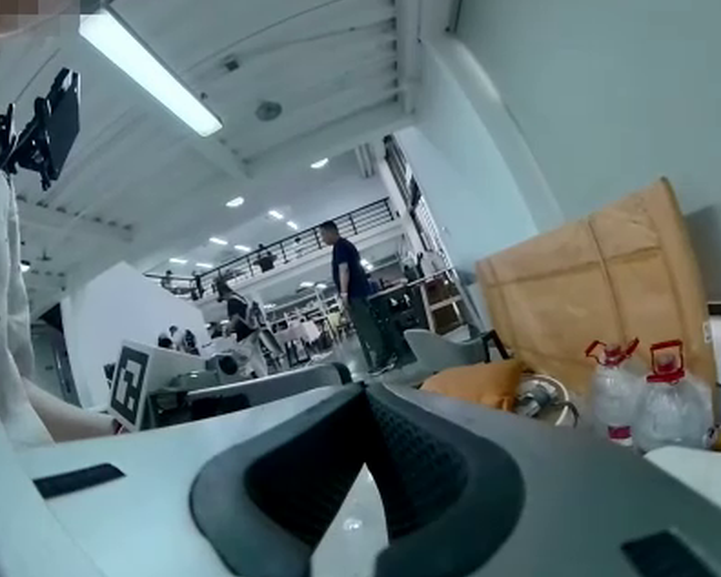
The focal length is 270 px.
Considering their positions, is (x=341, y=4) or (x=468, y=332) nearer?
(x=341, y=4)

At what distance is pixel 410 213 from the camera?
4.887 meters

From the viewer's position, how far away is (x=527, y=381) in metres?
1.017

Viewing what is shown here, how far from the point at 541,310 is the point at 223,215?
4021 millimetres

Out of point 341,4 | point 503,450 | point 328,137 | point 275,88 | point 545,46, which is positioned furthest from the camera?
point 328,137

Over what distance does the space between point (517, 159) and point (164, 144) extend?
9.564ft

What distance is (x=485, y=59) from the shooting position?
4.450 ft

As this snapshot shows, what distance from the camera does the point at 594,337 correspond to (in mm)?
1175

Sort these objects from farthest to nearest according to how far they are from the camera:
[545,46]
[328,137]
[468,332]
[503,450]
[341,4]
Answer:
[468,332] > [328,137] > [341,4] > [545,46] > [503,450]

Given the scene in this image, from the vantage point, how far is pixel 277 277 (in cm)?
482.2

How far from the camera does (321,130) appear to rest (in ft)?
8.990

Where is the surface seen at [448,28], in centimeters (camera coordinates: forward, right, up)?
(146.1, 68.3, 195.1)

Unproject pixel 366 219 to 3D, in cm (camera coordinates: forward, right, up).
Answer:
(507.1, 12.3, 131.4)

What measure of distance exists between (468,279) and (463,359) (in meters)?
1.960

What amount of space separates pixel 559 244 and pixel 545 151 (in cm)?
58.8

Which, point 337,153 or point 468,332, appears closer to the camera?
point 337,153

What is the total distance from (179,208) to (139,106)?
1.646 m

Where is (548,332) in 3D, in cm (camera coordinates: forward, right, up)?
(166.2, 128.0, -32.9)

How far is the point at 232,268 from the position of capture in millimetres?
4924

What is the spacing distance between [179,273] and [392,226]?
4.266m

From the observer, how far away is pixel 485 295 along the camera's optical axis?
271.6 centimetres

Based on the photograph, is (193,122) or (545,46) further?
(193,122)

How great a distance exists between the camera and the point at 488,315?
9.272 ft
